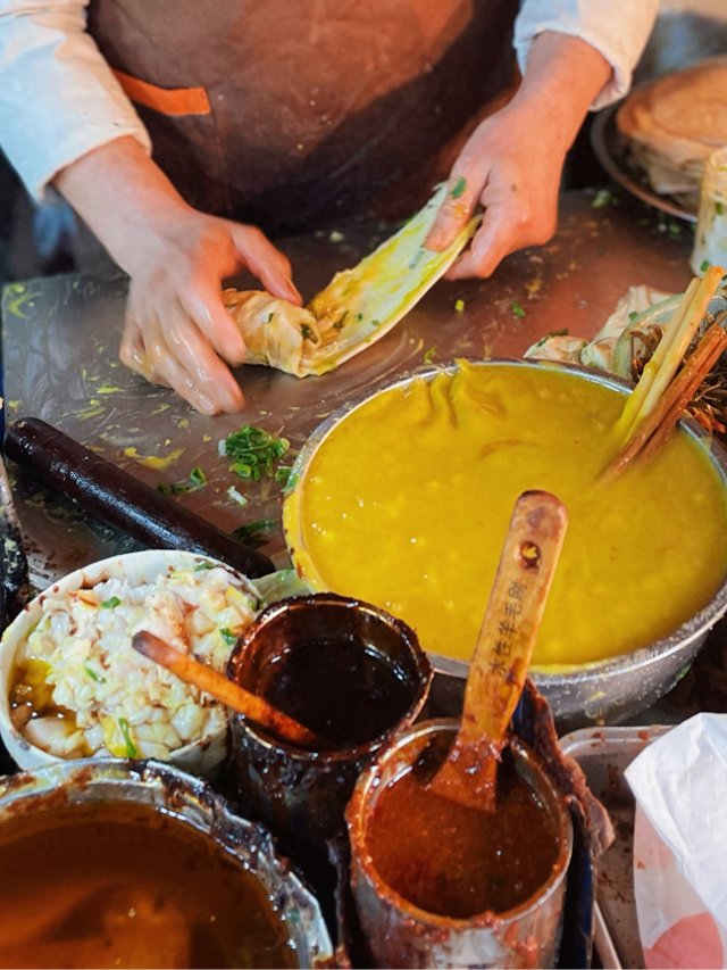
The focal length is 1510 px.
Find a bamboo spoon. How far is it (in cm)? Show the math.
Location: (503, 651)
Endpoints: (460, 803), (546, 494)
Span in pixels = √((546 - 460)² + (803 - 494)²) = 321 px
True span ≈ 14.4 cm
Distance from the camera = focal length · true span / span in pixels = 1510 · 14.4 / 321 = 67.7 cm
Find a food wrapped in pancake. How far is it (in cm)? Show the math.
Location: (345, 301)
Endpoints: (248, 356), (477, 224)
Span in pixels = √((477 - 248)² + (356 - 224)²) = 264 px
True span ≈ 19.6 cm
Distance from the camera = focal length · true span / span in pixels = 1510 · 19.6 / 264 = 112.1 cm
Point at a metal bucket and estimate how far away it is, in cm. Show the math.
Location: (303, 771)
Endpoints: (281, 835), (347, 598)
Span in pixels = √((347 - 281)² + (835 - 598)²) = 246 px
True span ≈ 11.9 cm
Distance from the camera = focal length · true span / span in pixels = 1510 · 11.9 / 246 = 73.0 cm
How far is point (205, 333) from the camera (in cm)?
106.7
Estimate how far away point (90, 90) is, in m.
1.136
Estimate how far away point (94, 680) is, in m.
0.794
